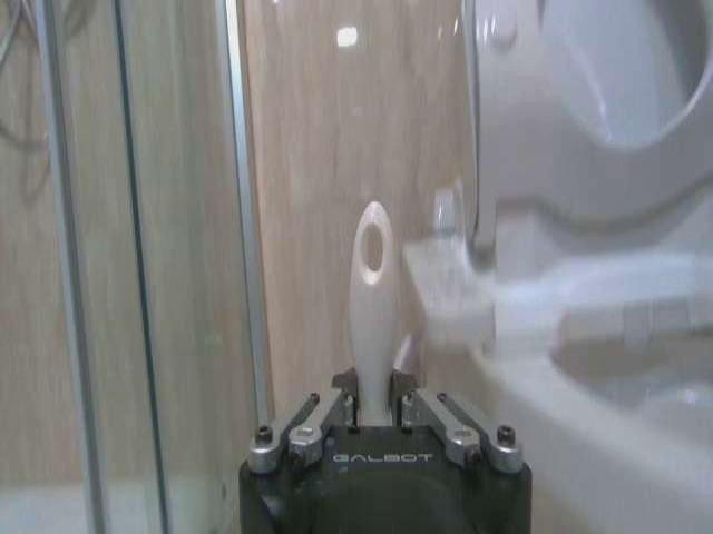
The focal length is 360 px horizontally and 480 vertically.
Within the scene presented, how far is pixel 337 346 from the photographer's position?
720mm

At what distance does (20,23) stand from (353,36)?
72.3 cm

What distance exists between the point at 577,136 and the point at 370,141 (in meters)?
0.416

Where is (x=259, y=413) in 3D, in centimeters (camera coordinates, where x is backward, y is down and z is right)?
(-71.6, 21.0, -19.1)

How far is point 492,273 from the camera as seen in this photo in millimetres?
431

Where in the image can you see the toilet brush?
[370, 322]

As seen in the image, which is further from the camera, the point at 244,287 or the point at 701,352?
the point at 244,287

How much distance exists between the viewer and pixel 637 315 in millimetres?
385

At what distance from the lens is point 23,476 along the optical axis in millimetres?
810

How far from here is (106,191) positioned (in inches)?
28.71

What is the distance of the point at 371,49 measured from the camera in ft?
2.478

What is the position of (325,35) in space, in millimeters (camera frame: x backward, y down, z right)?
(-759, -377, -62)

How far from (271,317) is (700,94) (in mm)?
682

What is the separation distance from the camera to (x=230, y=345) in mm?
685

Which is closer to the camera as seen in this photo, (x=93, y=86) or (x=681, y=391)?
(x=681, y=391)

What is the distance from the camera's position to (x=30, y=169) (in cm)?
78.3

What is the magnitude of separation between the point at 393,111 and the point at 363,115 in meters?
0.063
